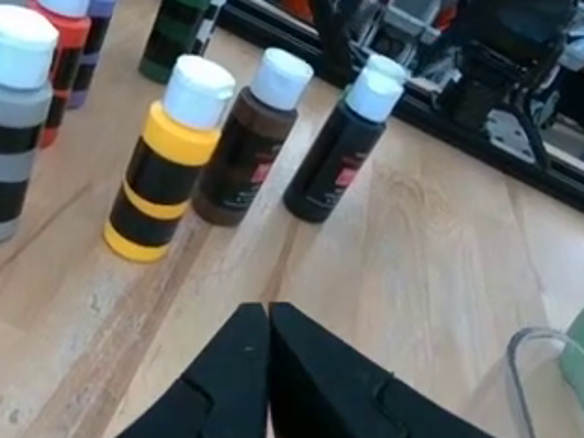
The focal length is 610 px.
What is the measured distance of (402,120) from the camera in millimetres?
631

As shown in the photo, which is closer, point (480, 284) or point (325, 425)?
point (325, 425)

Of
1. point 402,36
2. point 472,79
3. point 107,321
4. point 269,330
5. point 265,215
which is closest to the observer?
point 269,330

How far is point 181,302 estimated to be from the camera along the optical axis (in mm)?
283

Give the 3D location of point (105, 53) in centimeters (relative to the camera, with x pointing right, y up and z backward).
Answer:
(-14.4, 12.8, -45.4)

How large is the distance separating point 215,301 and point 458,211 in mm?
284

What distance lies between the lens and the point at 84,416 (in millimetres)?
213

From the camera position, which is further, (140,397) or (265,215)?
(265,215)

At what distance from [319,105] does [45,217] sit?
1.097 feet

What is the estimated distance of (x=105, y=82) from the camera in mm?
417

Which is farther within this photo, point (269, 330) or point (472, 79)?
point (472, 79)

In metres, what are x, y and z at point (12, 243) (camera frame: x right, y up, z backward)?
(-0.127, -0.011, -0.261)

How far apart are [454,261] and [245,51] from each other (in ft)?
0.96

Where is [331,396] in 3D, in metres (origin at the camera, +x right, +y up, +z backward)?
(0.004, -0.020, -0.071)

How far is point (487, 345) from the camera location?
0.38m

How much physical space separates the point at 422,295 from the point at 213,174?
0.509ft

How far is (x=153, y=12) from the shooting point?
561mm

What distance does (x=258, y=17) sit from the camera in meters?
0.65

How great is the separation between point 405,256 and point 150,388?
0.23 meters

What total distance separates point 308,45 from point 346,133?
29.5 centimetres

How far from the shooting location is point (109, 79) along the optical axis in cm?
42.4

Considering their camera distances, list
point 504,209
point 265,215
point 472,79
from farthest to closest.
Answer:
point 472,79, point 504,209, point 265,215

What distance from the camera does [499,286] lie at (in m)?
0.45
